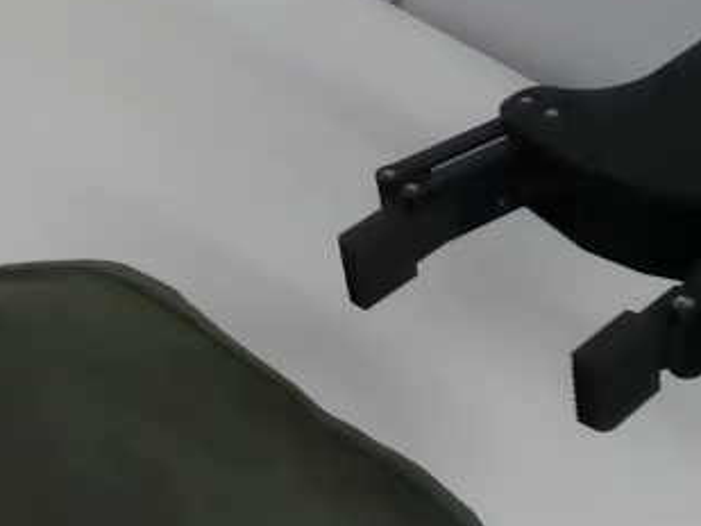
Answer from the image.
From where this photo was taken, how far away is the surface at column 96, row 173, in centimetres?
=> 53.1 cm.
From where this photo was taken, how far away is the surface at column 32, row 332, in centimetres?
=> 42.9 cm.
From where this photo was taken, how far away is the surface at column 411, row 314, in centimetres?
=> 54.6 cm.
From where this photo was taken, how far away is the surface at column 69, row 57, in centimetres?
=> 59.3 cm.
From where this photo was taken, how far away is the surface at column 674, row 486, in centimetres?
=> 52.5 cm.
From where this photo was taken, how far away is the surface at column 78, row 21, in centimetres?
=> 62.4 cm.
